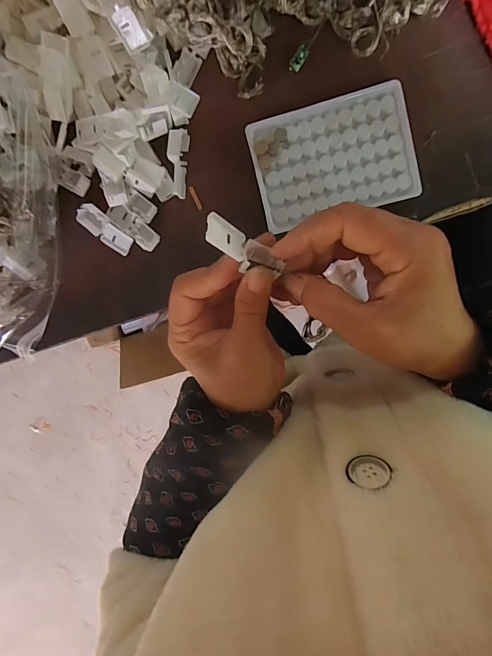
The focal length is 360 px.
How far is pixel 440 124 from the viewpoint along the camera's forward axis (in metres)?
0.305

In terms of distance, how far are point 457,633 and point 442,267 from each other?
0.157 metres

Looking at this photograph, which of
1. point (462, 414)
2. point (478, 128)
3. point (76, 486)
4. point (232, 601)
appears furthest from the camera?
point (76, 486)

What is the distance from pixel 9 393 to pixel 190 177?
3.806ft

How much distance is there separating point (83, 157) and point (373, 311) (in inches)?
11.01

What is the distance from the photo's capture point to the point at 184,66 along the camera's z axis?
0.310m

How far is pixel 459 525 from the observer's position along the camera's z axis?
0.543 feet

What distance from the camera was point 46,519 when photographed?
4.104ft

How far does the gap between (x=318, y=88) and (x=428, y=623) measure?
0.369 meters

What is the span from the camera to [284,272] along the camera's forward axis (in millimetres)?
221

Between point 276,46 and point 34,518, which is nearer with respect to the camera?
point 276,46

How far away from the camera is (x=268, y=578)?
18.6cm

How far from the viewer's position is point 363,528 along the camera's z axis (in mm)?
179

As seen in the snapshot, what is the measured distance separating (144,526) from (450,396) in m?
0.255

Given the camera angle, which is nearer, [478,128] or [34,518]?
[478,128]

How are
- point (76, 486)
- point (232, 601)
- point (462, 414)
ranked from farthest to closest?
point (76, 486), point (462, 414), point (232, 601)

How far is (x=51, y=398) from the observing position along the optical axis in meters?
1.140

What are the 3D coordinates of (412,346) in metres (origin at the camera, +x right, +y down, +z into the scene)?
(0.091, 0.010, 0.197)

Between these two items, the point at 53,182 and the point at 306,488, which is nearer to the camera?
the point at 306,488

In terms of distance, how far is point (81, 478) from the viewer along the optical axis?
1168mm

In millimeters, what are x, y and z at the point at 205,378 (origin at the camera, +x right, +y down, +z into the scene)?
(-27, 34, 245)

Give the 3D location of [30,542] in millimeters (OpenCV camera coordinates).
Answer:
(-759, 753, 1274)

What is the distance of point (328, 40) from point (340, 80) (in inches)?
1.19
